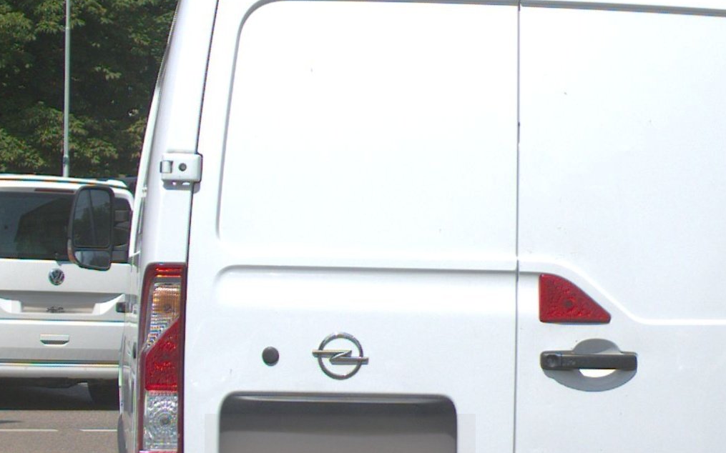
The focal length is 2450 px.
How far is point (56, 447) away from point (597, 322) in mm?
10372

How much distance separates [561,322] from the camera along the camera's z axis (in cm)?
628

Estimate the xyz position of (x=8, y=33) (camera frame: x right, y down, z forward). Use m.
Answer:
(-7.45, -4.05, 52.05)

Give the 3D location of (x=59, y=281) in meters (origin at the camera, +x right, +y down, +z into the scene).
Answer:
(-2.42, 0.43, 19.74)

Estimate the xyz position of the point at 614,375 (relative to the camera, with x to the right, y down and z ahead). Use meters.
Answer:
(0.65, 0.38, 6.25)

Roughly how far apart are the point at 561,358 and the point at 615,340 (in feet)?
0.50

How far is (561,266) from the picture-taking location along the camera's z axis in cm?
625

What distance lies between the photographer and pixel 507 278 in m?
6.24

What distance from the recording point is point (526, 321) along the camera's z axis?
246 inches

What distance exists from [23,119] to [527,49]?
4763 centimetres

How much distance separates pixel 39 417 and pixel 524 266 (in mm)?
13350

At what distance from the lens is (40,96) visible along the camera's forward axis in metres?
53.8

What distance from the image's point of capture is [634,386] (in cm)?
625

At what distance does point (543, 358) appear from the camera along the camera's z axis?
6.27m

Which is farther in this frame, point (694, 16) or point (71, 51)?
point (71, 51)

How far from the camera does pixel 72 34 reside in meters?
54.0

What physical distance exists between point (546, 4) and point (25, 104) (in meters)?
47.9

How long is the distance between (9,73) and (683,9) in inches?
1925

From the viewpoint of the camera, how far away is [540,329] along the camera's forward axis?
6240 mm
